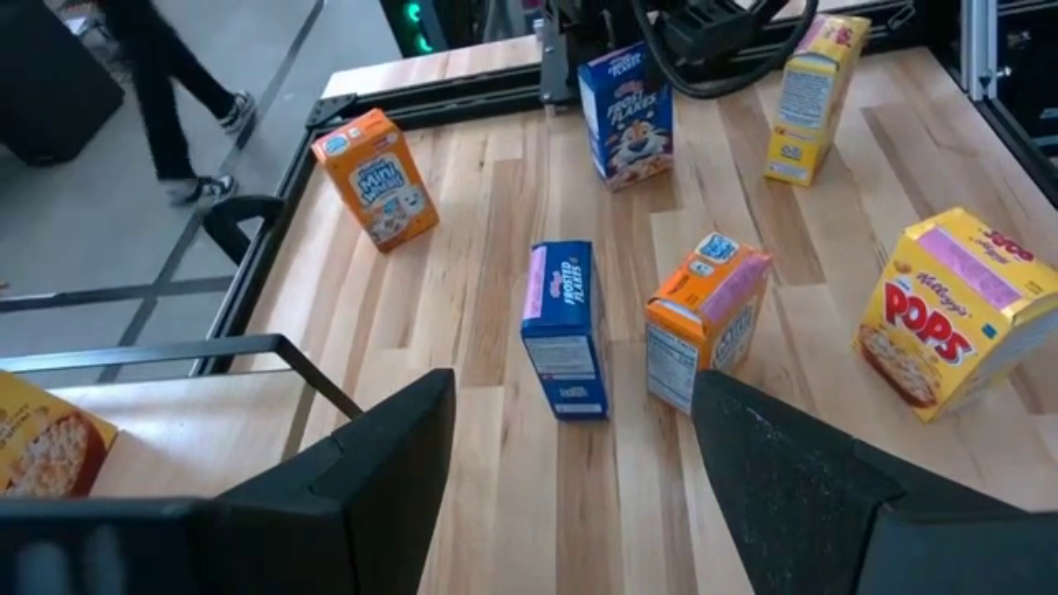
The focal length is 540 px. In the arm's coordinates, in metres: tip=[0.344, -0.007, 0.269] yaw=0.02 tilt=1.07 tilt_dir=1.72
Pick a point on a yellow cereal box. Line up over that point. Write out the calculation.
Yellow cereal box: at (961, 314)
Going straight down, the gripper lands: below the image
Gap right in the image ≈ 0.188 m
Gap up in the image ≈ 0.126 m
Image right, in the arm's axes = (cos(yaw), sin(yaw)) = (cos(0.02), sin(0.02)) = (1.000, 0.020)
Image up, in the arm's axes = (-sin(yaw), cos(yaw)) = (-0.020, 1.000)
Move = gap right × image right + gap up × image up = 0.188 × (1.000, 0.020) + 0.126 × (-0.020, 1.000) = (0.185, 0.130) m
Goal = tip + move = (0.344, -0.007) + (0.185, 0.130) = (0.529, 0.123) m
Length of the move = √(0.185² + 0.130²) = 0.226 m
Already lined up (within 0.02 m)? 0.226 ≥ 0.02, so no
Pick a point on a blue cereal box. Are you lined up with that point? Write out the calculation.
Blue cereal box: at (564, 323)
Going straight down, the gripper lands: below the image
Gap right in the image ≈ -0.026 m
Gap up in the image ≈ 0.137 m
Image right, in the arm's axes = (cos(yaw), sin(yaw)) = (cos(0.02), sin(0.02)) = (1.000, 0.020)
Image up, in the arm's axes = (-sin(yaw), cos(yaw)) = (-0.020, 1.000)
Move = gap right × image right + gap up × image up = -0.026 × (1.000, 0.020) + 0.137 × (-0.020, 1.000) = (-0.029, 0.136) m
Goal = tip + move = (0.344, -0.007) + (-0.029, 0.136) = (0.315, 0.129) m
Length of the move = √((-0.029)² + 0.136²) = 0.139 m
Lined up (within 0.02 m)? 0.139 ≥ 0.02, so no
